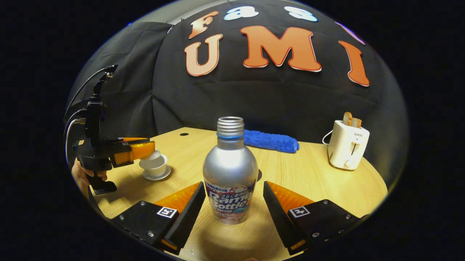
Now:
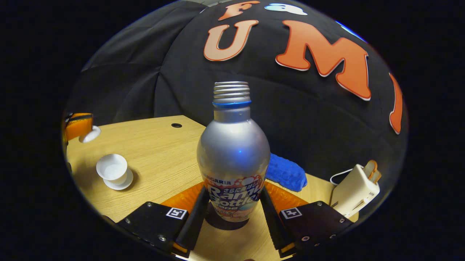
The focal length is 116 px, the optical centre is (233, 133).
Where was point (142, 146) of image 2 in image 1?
[166, 151]
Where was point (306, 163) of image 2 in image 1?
[295, 133]
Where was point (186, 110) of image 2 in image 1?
[186, 122]
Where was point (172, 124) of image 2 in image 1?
[180, 134]
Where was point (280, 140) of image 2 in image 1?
[267, 120]
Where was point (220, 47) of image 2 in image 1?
[199, 63]
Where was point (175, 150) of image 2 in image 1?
[194, 146]
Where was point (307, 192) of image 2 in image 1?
[303, 153]
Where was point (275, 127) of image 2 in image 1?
[259, 112]
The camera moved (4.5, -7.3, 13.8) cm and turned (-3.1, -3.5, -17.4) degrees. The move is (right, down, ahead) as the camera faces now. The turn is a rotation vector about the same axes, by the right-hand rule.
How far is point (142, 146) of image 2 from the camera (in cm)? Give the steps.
Same point in image 1: (166, 151)
Lens distortion: too large to triangulate
Depth ~ 30.6 cm
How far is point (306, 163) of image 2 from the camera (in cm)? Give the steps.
Same point in image 1: (295, 133)
Lens distortion: too large to triangulate
Depth ~ 38.5 cm
